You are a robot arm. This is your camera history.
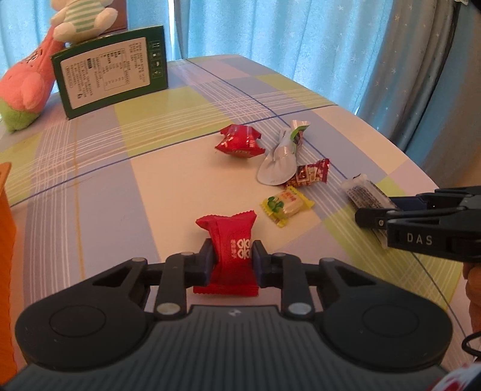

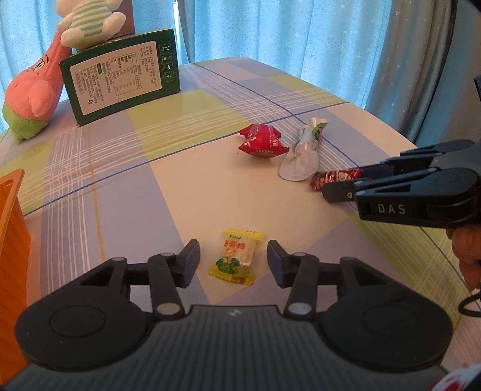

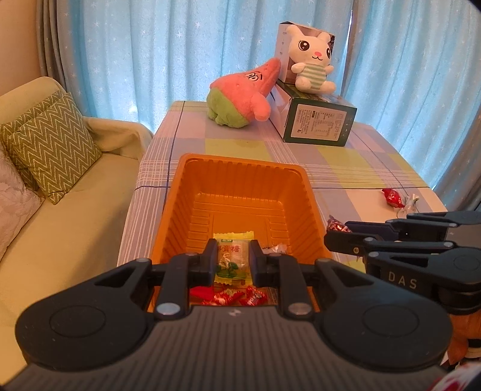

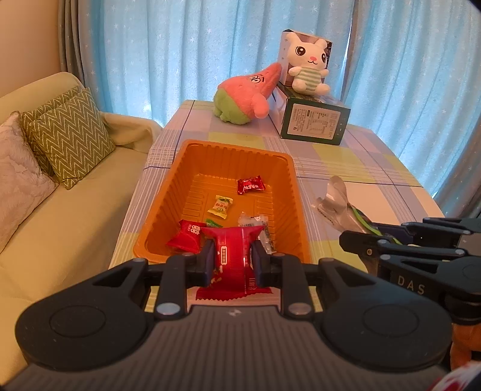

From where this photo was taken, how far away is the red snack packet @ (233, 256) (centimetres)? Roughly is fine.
14 cm
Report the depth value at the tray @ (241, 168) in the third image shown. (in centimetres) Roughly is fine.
38 cm
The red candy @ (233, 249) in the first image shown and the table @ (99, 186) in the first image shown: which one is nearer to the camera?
The red candy
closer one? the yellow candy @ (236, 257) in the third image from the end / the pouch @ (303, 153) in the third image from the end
The yellow candy
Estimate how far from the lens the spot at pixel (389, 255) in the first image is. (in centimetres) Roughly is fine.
18 cm
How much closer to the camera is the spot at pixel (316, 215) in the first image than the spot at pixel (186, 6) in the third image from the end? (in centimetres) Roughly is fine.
25 cm
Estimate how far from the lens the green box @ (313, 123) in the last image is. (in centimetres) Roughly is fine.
60 cm
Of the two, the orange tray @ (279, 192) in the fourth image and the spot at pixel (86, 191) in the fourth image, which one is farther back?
The spot at pixel (86, 191) in the fourth image
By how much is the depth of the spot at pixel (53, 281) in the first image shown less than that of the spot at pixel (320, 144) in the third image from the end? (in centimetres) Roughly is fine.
14 cm
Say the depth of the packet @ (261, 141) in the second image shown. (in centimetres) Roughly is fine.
23 cm
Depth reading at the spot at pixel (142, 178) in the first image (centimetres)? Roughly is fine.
23 cm
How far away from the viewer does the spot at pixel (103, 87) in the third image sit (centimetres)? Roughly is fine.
96 cm
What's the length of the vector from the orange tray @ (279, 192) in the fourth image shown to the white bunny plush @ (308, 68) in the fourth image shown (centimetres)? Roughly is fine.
38 cm
